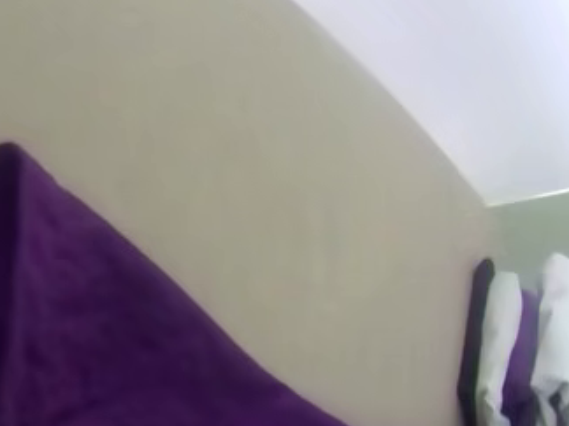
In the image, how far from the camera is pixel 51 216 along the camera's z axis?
0.536 feet

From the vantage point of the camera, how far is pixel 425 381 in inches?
18.01

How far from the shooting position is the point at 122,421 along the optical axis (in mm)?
171

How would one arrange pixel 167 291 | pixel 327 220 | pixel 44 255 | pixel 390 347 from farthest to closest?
pixel 390 347
pixel 327 220
pixel 167 291
pixel 44 255

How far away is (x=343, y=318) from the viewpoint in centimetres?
33.9

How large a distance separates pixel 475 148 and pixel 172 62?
1.966 feet

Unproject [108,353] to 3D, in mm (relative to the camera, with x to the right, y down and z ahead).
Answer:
(-52, 42, 172)

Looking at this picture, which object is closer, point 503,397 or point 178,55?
point 178,55

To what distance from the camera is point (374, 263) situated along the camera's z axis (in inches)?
15.49

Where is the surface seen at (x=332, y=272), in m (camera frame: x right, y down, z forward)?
(0.027, 0.031, 0.336)

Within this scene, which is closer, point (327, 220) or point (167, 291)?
point (167, 291)

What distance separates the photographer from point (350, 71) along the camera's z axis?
17.14 inches

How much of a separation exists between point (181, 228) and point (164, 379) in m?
0.062

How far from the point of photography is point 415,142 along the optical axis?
0.538 meters

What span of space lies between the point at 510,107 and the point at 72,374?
26.88 inches

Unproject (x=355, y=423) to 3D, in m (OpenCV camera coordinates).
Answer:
(0.047, 0.116, 0.336)

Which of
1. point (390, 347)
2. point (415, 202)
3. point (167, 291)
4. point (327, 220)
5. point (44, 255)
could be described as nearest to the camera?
point (44, 255)

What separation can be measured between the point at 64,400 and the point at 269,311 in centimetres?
13.0

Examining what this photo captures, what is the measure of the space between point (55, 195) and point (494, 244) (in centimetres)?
74.0

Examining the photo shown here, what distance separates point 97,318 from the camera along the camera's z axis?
0.558 feet

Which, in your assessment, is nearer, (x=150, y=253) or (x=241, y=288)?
(x=150, y=253)

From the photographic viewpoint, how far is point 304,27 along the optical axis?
384mm

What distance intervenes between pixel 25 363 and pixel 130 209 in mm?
76
